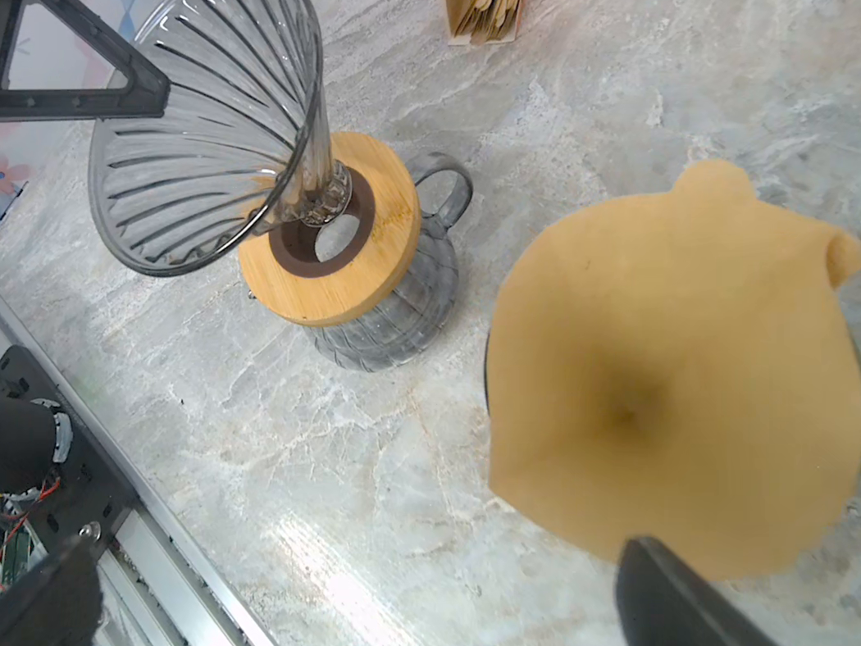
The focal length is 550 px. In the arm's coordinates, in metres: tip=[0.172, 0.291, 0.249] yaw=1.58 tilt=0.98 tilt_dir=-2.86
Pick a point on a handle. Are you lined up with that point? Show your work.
Handle: at (431, 169)
Going straight down, the gripper lands at: (526, 549)
Offset right in the image ~ -0.034 m
Offset up in the image ~ 0.228 m
Image right, in the arm's axes = (cos(yaw), sin(yaw)) = (cos(1.58), sin(1.58)) = (-0.009, 1.000)
Image up, in the arm's axes = (-sin(yaw), cos(yaw)) = (-1.000, -0.009)
Move = offset right * image right + offset up * image up = -0.034 * (-0.009, 1.000) + 0.228 * (-1.000, -0.009) = (-0.228, -0.036) m
Target = tip + move = (0.172, 0.291) + (-0.228, -0.036) = (-0.056, 0.255) m
Length of the move = sqrt((-0.228)**2 + (-0.036)**2) = 0.231 m
Lined up (within 0.02 m)? 0.231 >= 0.02, so no
